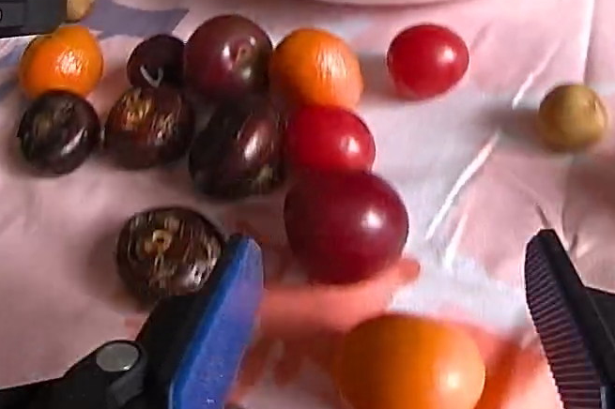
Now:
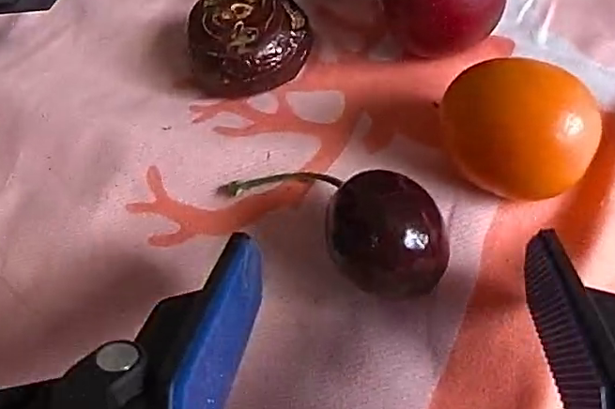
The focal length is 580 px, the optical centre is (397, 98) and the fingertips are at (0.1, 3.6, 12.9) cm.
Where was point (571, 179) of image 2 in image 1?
out of view
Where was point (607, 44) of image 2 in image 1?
[514, 262]
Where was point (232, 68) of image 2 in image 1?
[157, 297]
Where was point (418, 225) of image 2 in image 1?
out of view
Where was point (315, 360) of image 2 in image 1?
out of view
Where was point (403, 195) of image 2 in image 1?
out of view
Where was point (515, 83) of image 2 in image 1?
[399, 343]
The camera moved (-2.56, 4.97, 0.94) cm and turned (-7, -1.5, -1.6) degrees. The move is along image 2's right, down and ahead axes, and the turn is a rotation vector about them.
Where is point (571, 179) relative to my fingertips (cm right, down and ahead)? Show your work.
In image 1: out of view, so can't triangulate
Depth ≈ 13.3 cm
Right of the camera = (x − centre x) × depth / focal length = (571 − 397) × 13.3 / 580 = 4.0 cm
Down from the camera = (y − centre y) × depth / focal length = (179 − 98) × 13.3 / 580 = 1.9 cm
Offset = (right, down, depth) − fingertips = (4.0, 1.9, 13.3) − (0.1, 3.6, 12.9) = (3.9, -1.7, 0.4) cm
Would closing now pinch that exact spot? maybe
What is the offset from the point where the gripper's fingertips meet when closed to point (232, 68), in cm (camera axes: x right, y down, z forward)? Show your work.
In image 1: (157, 297)
Lens distortion: too large to triangulate
Depth ≈ 16.5 cm
Right of the camera = (x − centre x) × depth / focal length = (232 − 397) × 16.5 / 580 = -4.7 cm
Down from the camera = (y − centre y) × depth / focal length = (68 − 98) × 16.5 / 580 = -0.9 cm
Offset = (right, down, depth) − fingertips = (-4.7, -0.9, 16.5) − (0.1, 3.6, 12.9) = (-4.8, -4.5, 3.6) cm
Would closing now pinch that exact spot? no
